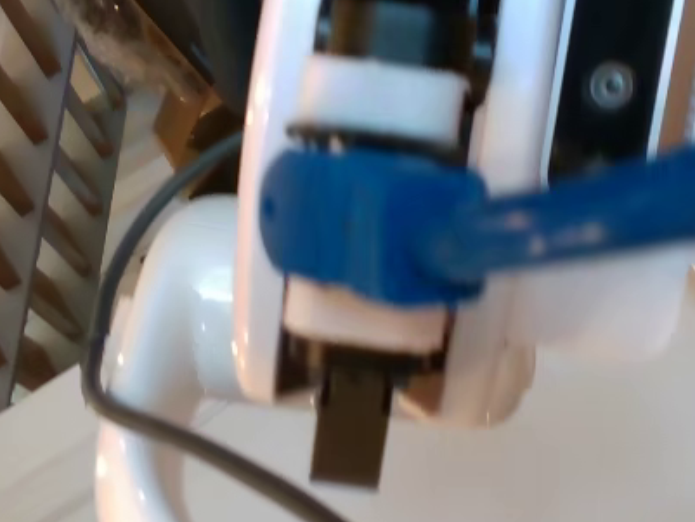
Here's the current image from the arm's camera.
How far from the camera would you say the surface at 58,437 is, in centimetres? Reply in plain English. The depth of the surface at 58,437 is 143.0 centimetres.
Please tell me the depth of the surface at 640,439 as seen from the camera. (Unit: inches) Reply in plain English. The surface at 640,439 appears at a camera distance of 52.5 inches.
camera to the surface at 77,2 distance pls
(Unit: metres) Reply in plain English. The surface at 77,2 sits 3.246 metres from the camera.
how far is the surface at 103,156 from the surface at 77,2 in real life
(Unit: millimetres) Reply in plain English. Between the surface at 77,2 and the surface at 103,156, the distance is 1310 millimetres.
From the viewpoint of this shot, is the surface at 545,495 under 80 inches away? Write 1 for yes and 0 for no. 1
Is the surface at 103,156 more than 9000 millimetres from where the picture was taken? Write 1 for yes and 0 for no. 0
